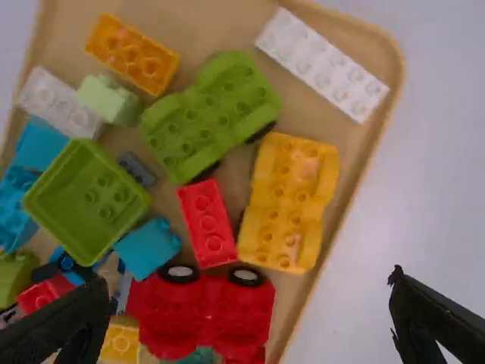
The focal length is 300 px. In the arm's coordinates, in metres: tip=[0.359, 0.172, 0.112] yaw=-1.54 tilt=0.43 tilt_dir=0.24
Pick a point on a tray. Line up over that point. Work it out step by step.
Tray: at (227, 23)
Going straight down, the gripper lands at: (265, 227)
Offset right in the picture ≈ -0.027 m
Offset up in the picture ≈ 0.150 m
Picture right, in the arm's axes = (cos(yaw), sin(yaw)) = (cos(-1.54), sin(-1.54)) = (0.031, -1.000)
Picture up, in the arm's axes = (-sin(yaw), cos(yaw)) = (1.000, 0.031)
Move = offset right · picture right + offset up · picture up = -0.027 · (0.031, -1.000) + 0.150 · (1.000, 0.031) = (0.149, 0.032) m
Goal = tip + move = (0.359, 0.172) + (0.149, 0.032) = (0.508, 0.204) m
Distance to move = √(0.149² + 0.032²) = 0.152 m
Lined up before the move (within 0.02 m)? 0.152 ≥ 0.02, so no
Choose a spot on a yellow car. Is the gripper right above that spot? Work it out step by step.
Yellow car: at (287, 202)
Going straight down, the gripper lands at: (265, 227)
Offset right in the picture ≈ 0.015 m
Offset up in the picture ≈ 0.019 m
Picture right, in the arm's axes = (cos(yaw), sin(yaw)) = (cos(-1.54), sin(-1.54)) = (0.031, -1.000)
Picture up, in the arm's axes = (-sin(yaw), cos(yaw)) = (1.000, 0.031)
Move = offset right · picture right + offset up · picture up = 0.015 · (0.031, -1.000) + 0.019 · (1.000, 0.031) = (0.019, -0.014) m
Goal = tip + move = (0.359, 0.172) + (0.019, -0.014) = (0.378, 0.158) m
Distance to move = √(0.019² + (-0.014)²) = 0.024 m
Lined up (within 0.02 m)? 0.024 ≥ 0.02, so no
